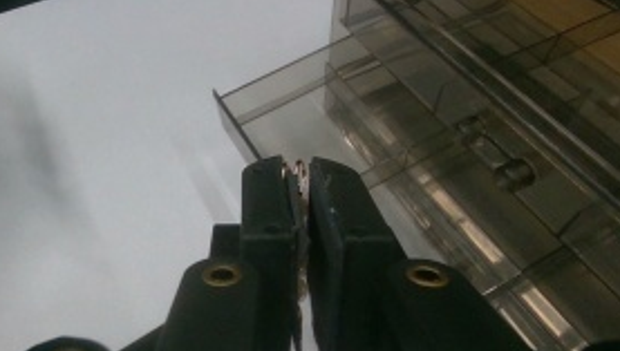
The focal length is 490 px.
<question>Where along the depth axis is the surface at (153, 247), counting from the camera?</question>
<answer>The surface at (153, 247) sits about 10.3 inches away.</answer>
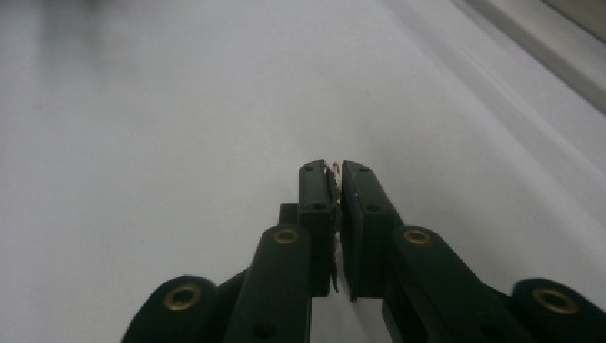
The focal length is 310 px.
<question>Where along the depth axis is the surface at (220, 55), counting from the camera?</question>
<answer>The surface at (220, 55) sits about 6.9 inches away.</answer>
